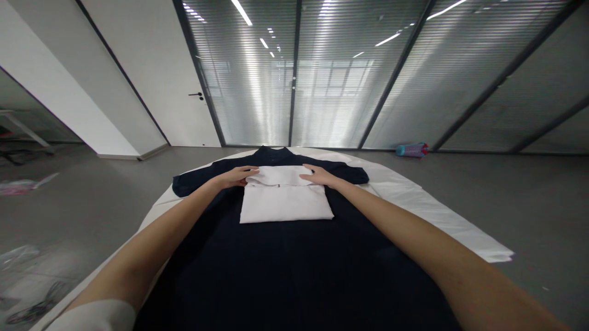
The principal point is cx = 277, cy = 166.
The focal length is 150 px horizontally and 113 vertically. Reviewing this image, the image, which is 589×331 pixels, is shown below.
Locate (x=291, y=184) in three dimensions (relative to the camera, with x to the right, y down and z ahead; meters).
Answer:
(0.042, 0.074, 0.443)

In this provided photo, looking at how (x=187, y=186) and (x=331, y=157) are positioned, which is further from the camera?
(x=331, y=157)

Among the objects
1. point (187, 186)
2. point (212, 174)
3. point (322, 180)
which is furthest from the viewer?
point (212, 174)

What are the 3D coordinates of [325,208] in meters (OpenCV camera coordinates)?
(0.117, 0.138, 0.352)

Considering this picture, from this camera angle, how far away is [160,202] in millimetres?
428

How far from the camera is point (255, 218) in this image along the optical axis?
34.0cm

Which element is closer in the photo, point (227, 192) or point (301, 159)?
point (227, 192)

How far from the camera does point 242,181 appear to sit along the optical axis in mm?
458

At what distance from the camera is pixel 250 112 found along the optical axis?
3.738 m

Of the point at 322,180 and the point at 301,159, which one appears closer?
the point at 322,180

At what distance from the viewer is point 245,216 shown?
34.4 centimetres

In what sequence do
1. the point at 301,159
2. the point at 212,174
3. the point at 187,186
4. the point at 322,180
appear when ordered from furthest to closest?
the point at 301,159 → the point at 212,174 → the point at 187,186 → the point at 322,180

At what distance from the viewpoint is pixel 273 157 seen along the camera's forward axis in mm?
625

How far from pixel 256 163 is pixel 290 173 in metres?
0.164

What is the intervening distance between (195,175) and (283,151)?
37.8 centimetres

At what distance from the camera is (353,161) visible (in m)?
0.603

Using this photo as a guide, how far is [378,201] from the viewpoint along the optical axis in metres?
0.283

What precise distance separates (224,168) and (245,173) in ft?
0.585

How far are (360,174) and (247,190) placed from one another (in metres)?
0.392

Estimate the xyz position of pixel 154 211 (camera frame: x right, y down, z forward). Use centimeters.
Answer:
(-34.0, 16.6, 40.1)

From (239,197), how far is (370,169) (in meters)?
0.498

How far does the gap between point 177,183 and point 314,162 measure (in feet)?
1.673

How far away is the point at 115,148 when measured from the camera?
6.802 ft
